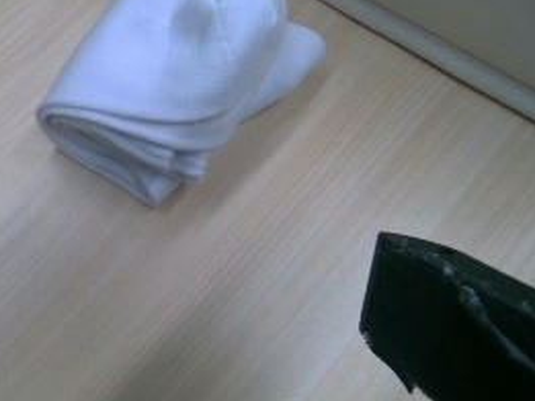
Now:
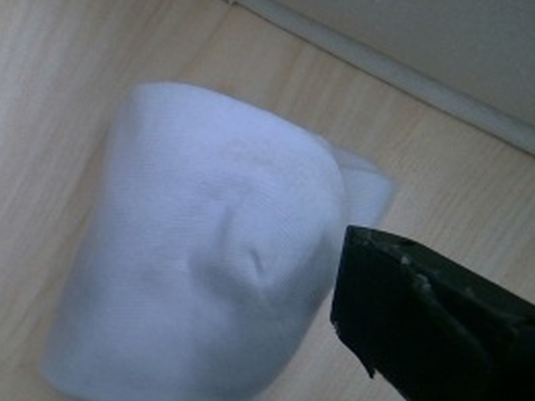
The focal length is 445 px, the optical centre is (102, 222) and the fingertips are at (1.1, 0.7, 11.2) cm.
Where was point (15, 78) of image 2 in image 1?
out of view
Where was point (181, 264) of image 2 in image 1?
[165, 18]
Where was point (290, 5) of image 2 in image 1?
out of view
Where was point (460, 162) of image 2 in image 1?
[377, 61]
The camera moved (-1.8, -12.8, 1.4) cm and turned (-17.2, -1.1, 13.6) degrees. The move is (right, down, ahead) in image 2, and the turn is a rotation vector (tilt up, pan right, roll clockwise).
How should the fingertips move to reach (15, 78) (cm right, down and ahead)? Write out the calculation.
Match in image 1: out of view, so can't triangulate
Depth by eye ≈ 15.8 cm
Right of the camera = (x − centre x) × depth ÷ focal length = (15 − 102) × 15.8 ÷ 445 = -3.1 cm
Down from the camera = (y − centre y) × depth ÷ focal length = (78 − 222) × 15.8 ÷ 445 = -5.1 cm
Offset = (right, down, depth) − fingertips = (-3.1, -5.1, 15.8) − (1.1, 0.7, 11.2) = (-4.2, -5.8, 4.6) cm
Is that point where the fingertips would close? no
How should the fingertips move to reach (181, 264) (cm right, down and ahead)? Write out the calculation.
Match in image 1: (165, 18)
Lens distortion: small
Corrected for the turn = (165, 18) rotated by (17.2, 1.1, -13.6) degrees = (109, -189)
Parallax in y = -189 − 264 = -453 px
Pixels from centre = -189 − 222 = -411 px
Depth = (focal length × move down − pixels from centre × move ahead) ÷ parallax = (445 × (-12.8) − (-411) × 1.4) ÷ (-453) = (-5696 − (-575.4)) ÷ (-453) = -5120.6 ÷ (-453) = 11.3 cm
Right of the camera = (x − centre x) × depth ÷ focal length = (181 − 102) × 11.3 ÷ 445 = 2.0 cm
Down from the camera = (y − centre y) × depth ÷ focal length = (264 − 222) × 11.3 ÷ 445 = 1.1 cm
Offset = (right, down, depth) − fingertips = (2.0, 1.1, 11.3) − (1.1, 0.7, 11.2) = (0.9, 0.4, 0.1) cm
Is that point where the fingertips would close? yes
